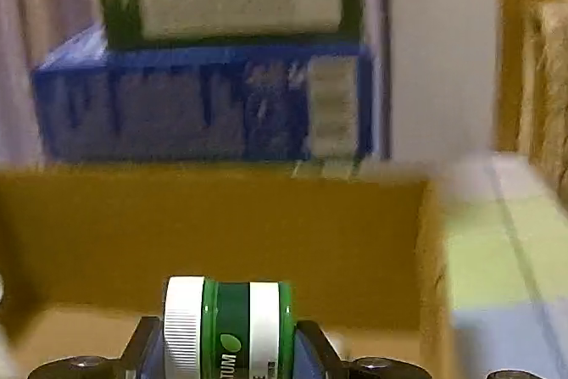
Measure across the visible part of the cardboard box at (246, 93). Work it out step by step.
Real size ≈ 27.8 cm
Endpoints: (34, 94), (372, 93)
Size in the image = √((372 - 34)² + (94 - 93)²) = 338 px
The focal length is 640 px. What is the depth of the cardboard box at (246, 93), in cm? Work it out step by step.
Distance from the camera = focal length · real size / size in the image = 640 · 27.8 / 338 = 52.6 cm
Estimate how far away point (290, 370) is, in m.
0.134
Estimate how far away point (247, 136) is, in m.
0.507
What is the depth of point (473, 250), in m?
0.536
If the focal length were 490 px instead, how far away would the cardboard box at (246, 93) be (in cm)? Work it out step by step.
Distance from the camera = focal length · real size / size in the image = 490 · 27.8 / 338 = 40.3 cm
